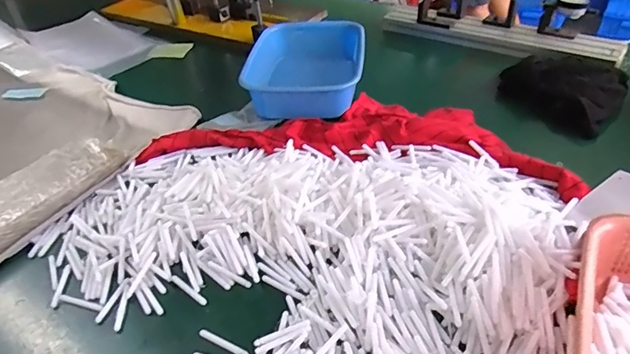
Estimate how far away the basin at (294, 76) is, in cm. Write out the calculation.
Endpoints: (240, 71), (363, 71)
Physical span ≈ 23.5 cm
Span in the image = 363 - 240 = 123 px
Focal length ≈ 450 px
Distance = focal length × physical span / span in the image = 450 × 23.5 / 123 = 86.0 cm
